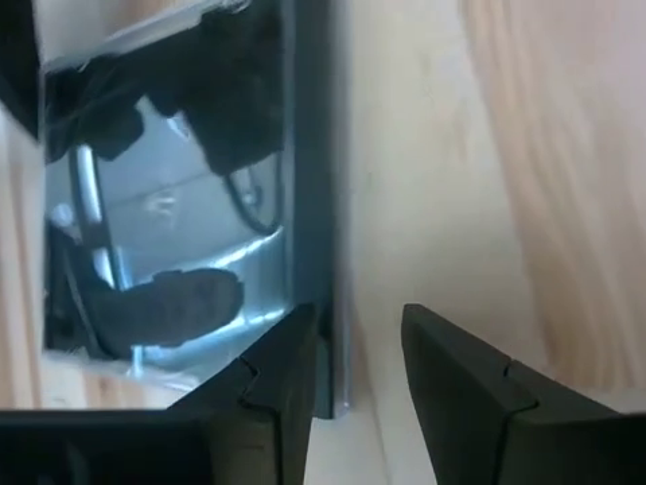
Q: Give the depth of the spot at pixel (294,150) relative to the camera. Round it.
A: The camera is 5 in from the spot at pixel (294,150).
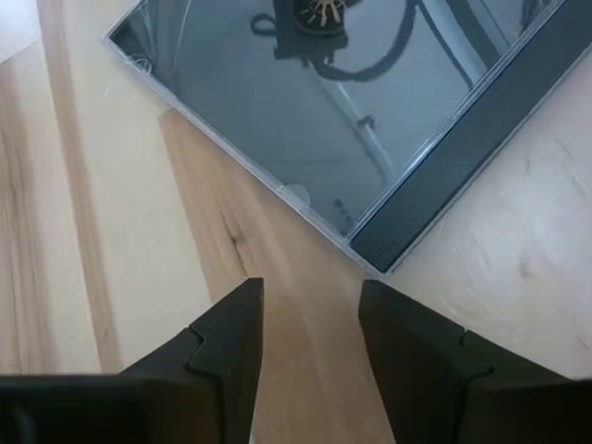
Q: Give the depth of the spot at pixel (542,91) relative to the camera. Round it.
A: The camera is 5 in from the spot at pixel (542,91).
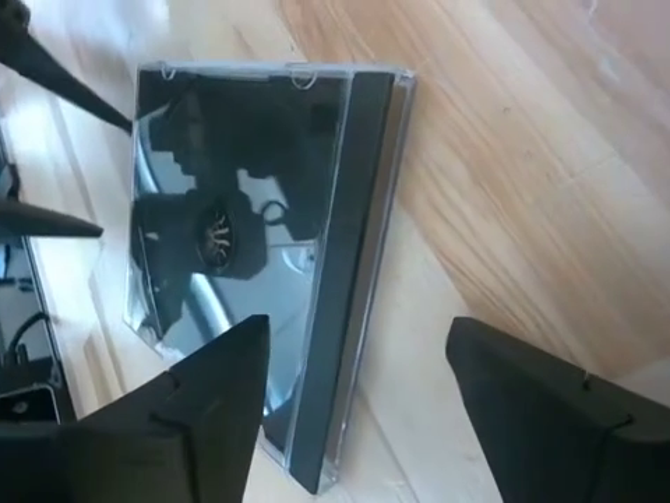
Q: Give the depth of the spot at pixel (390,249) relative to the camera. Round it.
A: The camera is 4 in from the spot at pixel (390,249).
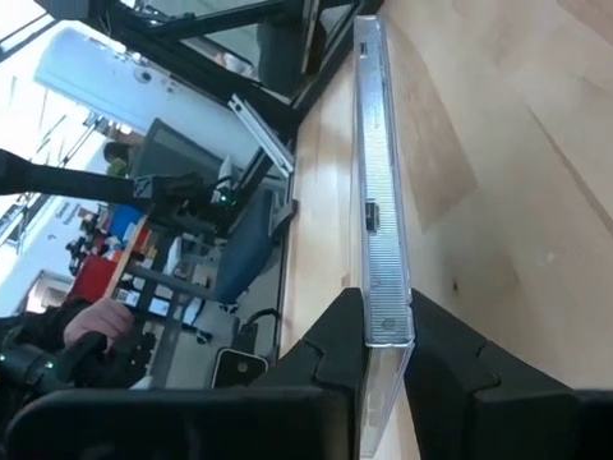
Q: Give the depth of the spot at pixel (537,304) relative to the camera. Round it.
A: The camera is 6 in from the spot at pixel (537,304).
